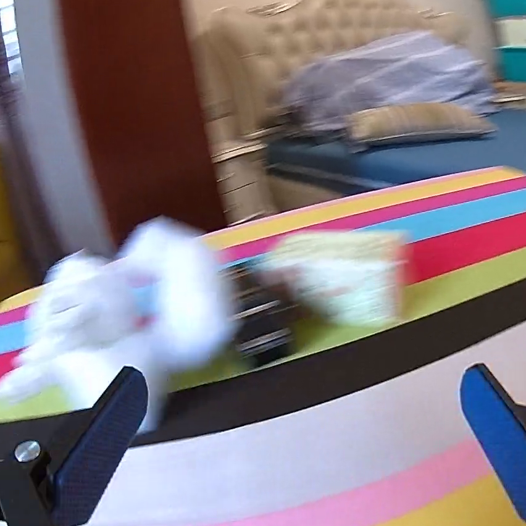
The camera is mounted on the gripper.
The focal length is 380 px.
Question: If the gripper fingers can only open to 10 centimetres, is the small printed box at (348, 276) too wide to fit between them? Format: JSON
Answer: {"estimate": false}

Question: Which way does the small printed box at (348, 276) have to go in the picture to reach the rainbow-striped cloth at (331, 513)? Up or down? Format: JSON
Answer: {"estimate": "down"}

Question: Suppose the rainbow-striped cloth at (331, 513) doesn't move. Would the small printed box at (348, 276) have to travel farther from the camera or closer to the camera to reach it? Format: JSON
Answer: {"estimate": "closer"}

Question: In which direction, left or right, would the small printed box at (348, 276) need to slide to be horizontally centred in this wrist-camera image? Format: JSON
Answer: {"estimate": "left"}

